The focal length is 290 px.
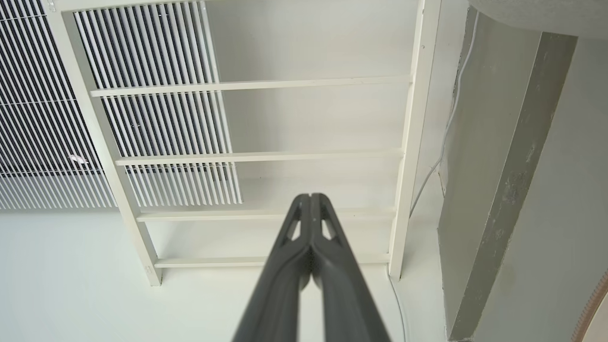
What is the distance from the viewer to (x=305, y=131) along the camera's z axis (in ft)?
3.266

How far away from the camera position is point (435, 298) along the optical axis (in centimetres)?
93.0

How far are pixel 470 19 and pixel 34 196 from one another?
1.555 metres

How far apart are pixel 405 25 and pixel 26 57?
1090 millimetres

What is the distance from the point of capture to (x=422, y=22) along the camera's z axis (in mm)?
616

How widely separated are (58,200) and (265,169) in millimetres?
799

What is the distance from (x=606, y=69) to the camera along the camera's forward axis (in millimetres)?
448

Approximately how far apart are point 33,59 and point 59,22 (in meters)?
0.271

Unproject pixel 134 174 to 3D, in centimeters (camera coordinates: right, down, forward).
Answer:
(-51.4, 1.0, 88.0)

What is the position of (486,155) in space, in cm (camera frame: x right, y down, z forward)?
(43.1, -3.7, 68.2)

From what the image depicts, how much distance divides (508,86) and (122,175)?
98.3cm

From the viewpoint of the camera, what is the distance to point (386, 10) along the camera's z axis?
0.823 m

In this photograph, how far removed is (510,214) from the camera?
26.31 inches

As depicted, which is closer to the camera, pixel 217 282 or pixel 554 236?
pixel 554 236

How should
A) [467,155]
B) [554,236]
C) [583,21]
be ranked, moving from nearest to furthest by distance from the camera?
[583,21] → [554,236] → [467,155]

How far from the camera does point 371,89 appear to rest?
3.036 feet

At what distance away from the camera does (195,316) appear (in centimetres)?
92.8

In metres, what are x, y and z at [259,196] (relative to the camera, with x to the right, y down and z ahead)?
(-0.155, 0.093, 1.039)

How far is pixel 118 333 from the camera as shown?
0.918 m

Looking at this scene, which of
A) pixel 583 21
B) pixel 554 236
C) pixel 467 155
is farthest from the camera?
pixel 467 155

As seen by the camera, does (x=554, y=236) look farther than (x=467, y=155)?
No

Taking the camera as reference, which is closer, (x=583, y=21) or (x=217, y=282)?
(x=583, y=21)

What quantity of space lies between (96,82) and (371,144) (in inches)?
32.59
